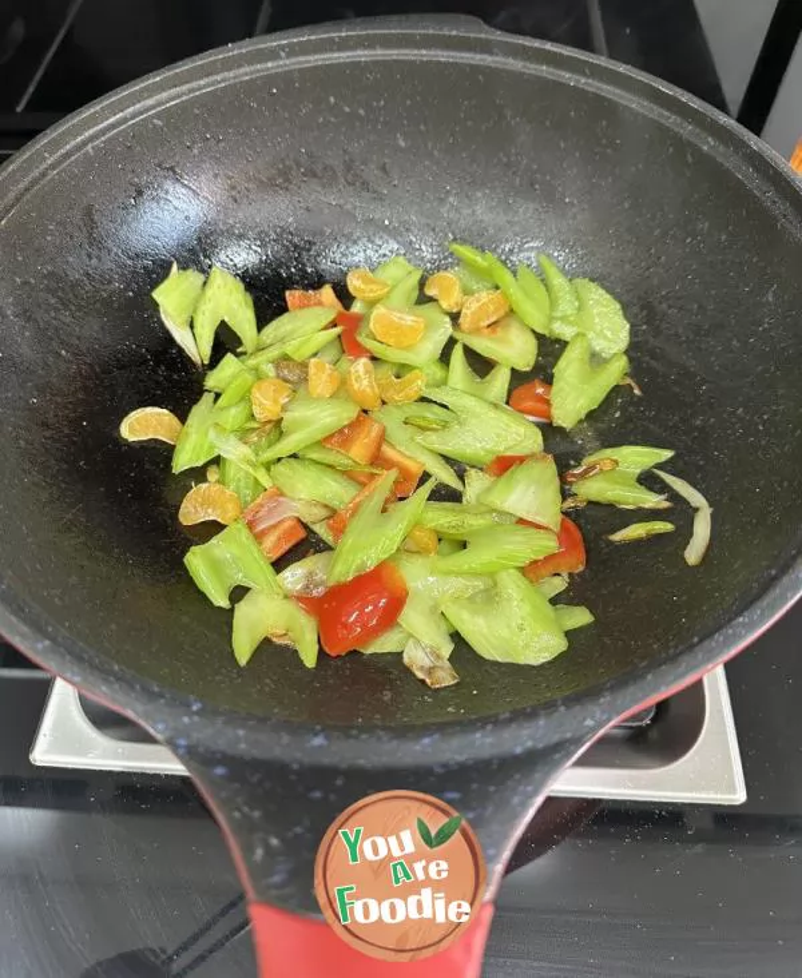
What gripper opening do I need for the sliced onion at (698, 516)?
7mm
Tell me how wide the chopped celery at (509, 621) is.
30mm
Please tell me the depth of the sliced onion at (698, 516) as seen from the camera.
523mm
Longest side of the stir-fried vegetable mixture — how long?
226mm
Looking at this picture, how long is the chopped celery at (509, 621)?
45mm
